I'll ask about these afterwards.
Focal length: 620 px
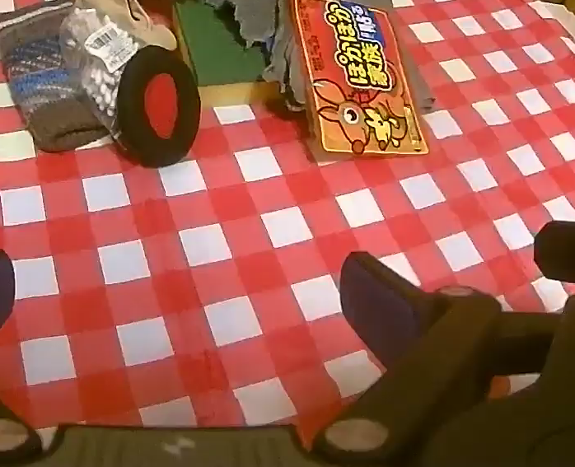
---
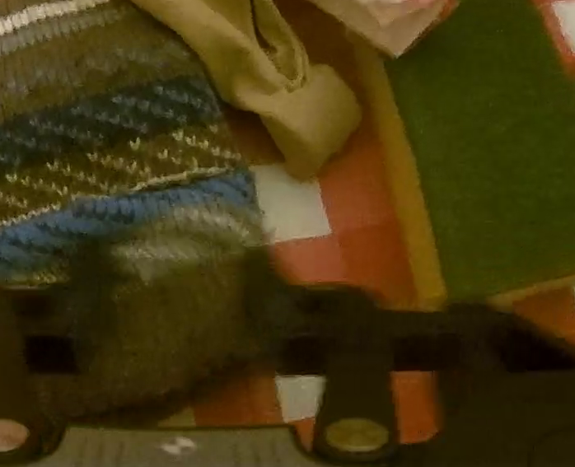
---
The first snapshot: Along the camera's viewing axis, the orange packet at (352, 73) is 45.3 centimeters out.
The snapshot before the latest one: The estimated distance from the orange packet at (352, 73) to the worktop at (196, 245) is 17.9 centimeters.
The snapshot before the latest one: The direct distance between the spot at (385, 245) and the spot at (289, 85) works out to 13.1 centimeters.
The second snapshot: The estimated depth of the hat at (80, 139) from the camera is 16.2 centimeters.
